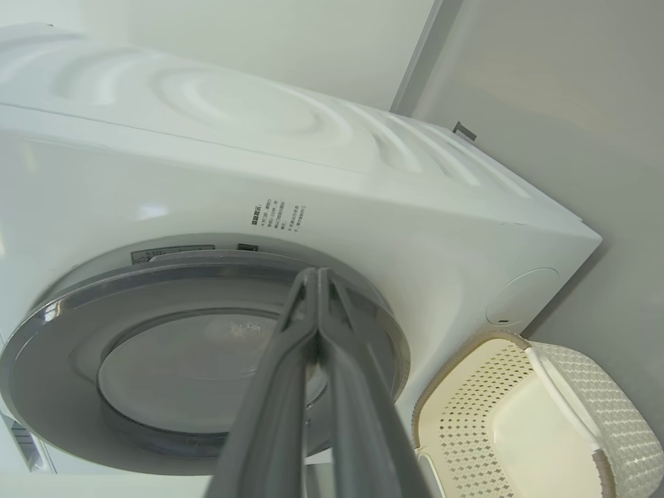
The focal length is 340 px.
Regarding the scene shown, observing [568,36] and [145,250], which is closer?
[145,250]

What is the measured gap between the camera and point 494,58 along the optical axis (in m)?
0.773

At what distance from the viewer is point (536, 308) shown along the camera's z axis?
515mm

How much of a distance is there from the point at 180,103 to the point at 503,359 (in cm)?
55.5

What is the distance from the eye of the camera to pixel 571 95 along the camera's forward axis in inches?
22.89

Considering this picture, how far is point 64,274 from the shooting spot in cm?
32.5

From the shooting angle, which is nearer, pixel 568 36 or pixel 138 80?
pixel 138 80

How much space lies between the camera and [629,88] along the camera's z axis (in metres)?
0.494

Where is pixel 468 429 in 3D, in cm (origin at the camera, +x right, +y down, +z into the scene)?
(24.1, 32.0, 58.9)

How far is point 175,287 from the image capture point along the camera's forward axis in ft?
0.996

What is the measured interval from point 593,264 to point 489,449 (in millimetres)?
350

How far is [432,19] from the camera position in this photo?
0.886 meters

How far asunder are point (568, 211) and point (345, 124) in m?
0.349

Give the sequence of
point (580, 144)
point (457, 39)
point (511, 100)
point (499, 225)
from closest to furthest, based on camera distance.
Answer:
point (499, 225), point (580, 144), point (511, 100), point (457, 39)

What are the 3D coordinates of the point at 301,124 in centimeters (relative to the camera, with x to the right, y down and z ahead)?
(-4.4, -17.2, 48.0)

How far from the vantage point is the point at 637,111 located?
48.0cm

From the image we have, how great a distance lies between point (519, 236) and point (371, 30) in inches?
27.30

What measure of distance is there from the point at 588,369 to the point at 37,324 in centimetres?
60.9

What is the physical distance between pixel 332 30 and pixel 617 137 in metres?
0.647

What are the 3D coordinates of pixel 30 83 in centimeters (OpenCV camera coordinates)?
(-29.9, -16.6, 31.5)

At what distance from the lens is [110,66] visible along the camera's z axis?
43.4 cm

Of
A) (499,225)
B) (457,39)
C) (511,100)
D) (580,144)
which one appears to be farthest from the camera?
(457,39)

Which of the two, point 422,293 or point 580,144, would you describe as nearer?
point 422,293
